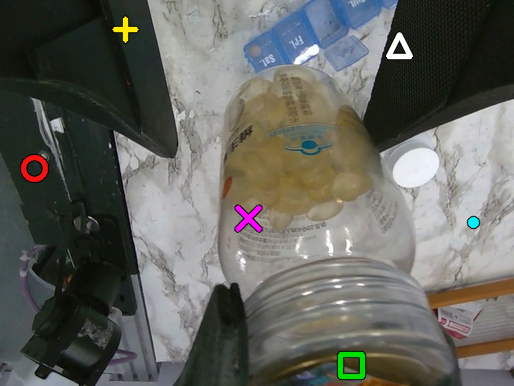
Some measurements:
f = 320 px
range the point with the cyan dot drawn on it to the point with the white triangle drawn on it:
394 millimeters.
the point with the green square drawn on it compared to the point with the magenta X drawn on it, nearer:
The point with the green square drawn on it.
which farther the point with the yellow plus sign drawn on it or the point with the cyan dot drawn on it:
The point with the cyan dot drawn on it.
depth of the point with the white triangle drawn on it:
108 millimeters.
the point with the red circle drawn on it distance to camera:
352 millimeters.
